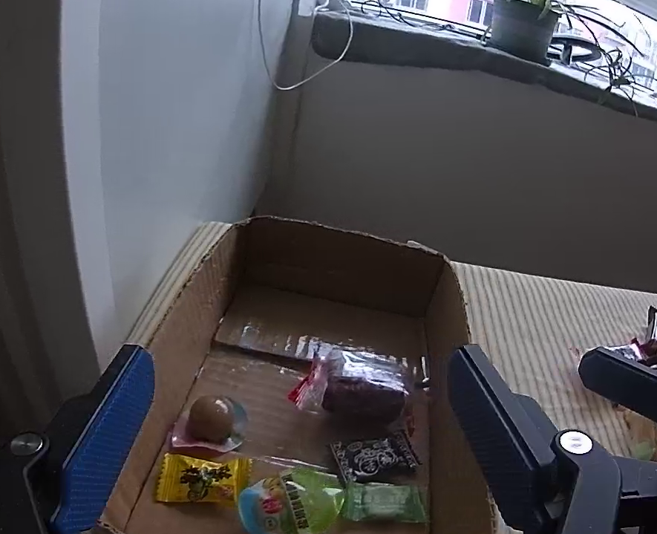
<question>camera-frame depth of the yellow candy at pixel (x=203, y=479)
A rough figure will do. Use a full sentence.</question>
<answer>Looking through the camera, the yellow candy at pixel (x=203, y=479) is about 21 cm away.</answer>
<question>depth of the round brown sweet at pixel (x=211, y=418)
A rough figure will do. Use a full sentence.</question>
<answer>Looking through the camera, the round brown sweet at pixel (x=211, y=418) is about 24 cm away.</answer>
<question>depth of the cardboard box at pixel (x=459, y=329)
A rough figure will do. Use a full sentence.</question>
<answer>Looking through the camera, the cardboard box at pixel (x=459, y=329) is about 29 cm away.</answer>
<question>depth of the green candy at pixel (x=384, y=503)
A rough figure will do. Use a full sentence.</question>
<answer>Looking through the camera, the green candy at pixel (x=384, y=503) is about 22 cm away.</answer>
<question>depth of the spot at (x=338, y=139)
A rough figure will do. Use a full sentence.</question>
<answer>Looking through the camera, the spot at (x=338, y=139) is about 82 cm away.</answer>
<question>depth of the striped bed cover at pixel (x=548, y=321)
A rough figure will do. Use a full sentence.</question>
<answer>Looking through the camera, the striped bed cover at pixel (x=548, y=321) is about 40 cm away.</answer>
